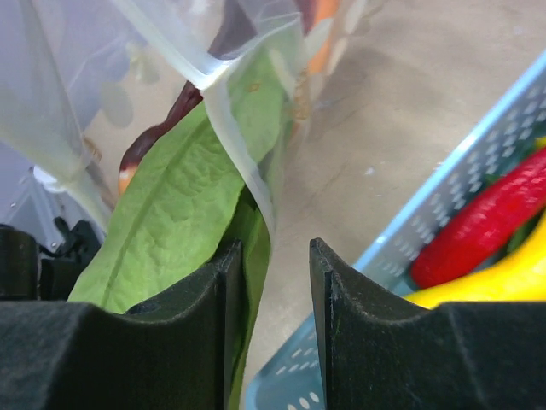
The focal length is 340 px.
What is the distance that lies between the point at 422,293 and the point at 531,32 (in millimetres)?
212

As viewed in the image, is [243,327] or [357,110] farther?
[357,110]

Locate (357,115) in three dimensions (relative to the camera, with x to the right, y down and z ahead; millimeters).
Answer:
(70, -84, 298)

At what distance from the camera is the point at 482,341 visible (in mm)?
32

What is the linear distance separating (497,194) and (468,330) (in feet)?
0.634

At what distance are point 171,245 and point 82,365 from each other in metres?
0.097

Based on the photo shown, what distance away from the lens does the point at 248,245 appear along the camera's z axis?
13.9cm

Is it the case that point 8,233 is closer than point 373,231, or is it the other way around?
point 373,231

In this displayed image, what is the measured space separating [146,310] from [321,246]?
0.242 feet

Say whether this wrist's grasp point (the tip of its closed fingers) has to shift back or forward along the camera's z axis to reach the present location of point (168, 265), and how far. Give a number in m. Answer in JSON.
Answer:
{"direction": "back", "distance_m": 0.025}

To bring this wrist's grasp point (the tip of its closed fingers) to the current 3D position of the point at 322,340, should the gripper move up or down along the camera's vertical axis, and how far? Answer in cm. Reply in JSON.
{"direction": "down", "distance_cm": 2.4}

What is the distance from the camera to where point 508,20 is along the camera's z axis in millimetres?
256

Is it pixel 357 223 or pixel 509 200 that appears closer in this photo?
pixel 509 200

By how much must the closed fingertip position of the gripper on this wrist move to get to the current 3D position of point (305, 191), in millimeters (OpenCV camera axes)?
(26, -32, 154)

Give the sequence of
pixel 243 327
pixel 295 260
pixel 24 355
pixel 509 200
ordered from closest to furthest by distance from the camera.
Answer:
1. pixel 24 355
2. pixel 243 327
3. pixel 509 200
4. pixel 295 260

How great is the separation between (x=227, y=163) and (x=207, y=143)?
0.047 ft

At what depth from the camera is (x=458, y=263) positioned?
0.202 metres

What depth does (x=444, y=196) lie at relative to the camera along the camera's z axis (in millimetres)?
189

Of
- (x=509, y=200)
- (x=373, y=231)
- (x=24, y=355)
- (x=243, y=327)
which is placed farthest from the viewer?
(x=373, y=231)

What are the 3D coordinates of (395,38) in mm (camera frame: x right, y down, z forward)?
(105, -154, 299)

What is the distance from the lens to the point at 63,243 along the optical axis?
17.25 inches

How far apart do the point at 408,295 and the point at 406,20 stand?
0.245 meters

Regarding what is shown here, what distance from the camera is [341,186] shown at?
28.7cm

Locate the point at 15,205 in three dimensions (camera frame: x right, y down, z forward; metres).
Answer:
(-0.438, -0.007, 0.551)

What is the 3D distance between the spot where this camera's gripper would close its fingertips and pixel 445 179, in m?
0.098

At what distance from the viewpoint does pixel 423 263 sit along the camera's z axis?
21.8 centimetres

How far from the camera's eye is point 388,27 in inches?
12.04
